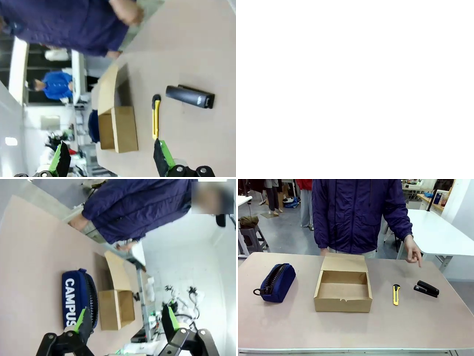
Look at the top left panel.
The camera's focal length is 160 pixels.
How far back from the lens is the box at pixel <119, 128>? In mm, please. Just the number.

606

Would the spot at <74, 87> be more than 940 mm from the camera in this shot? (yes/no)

Yes

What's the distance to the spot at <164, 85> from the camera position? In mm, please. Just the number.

476

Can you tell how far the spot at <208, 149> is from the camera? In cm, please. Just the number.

31.0

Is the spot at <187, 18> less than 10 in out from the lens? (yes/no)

No

